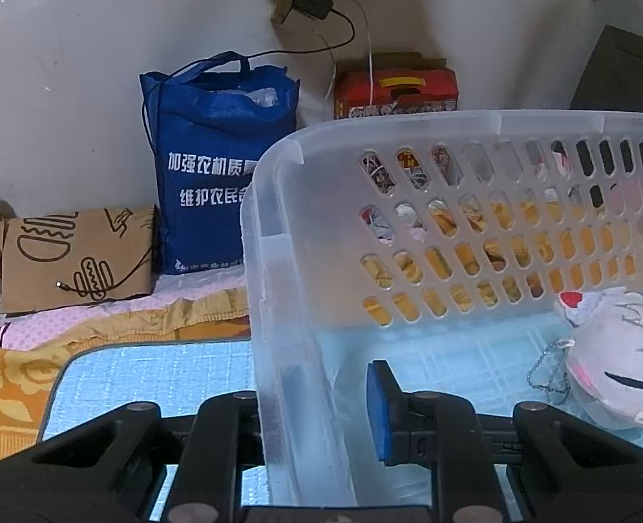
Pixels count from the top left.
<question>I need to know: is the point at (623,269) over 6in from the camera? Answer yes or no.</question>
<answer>yes</answer>
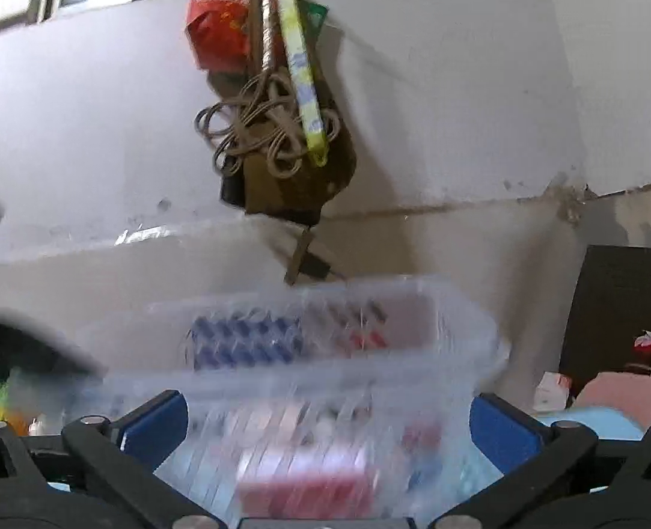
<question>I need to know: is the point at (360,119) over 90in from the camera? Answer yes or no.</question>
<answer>no</answer>
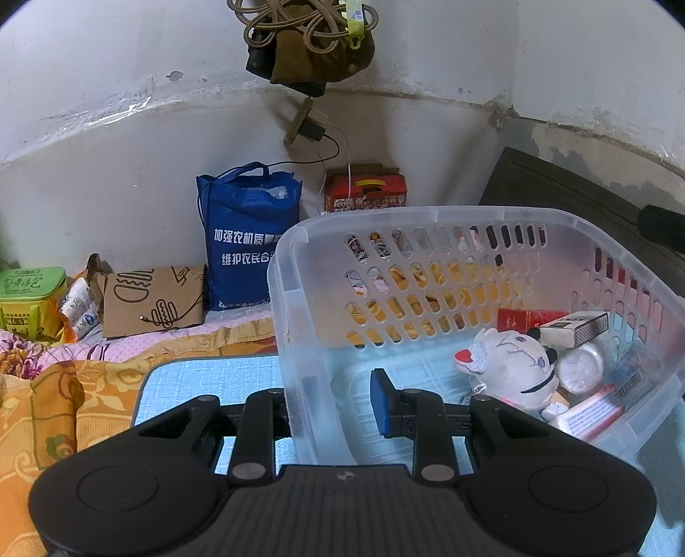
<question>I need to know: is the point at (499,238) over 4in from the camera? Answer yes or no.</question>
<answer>yes</answer>
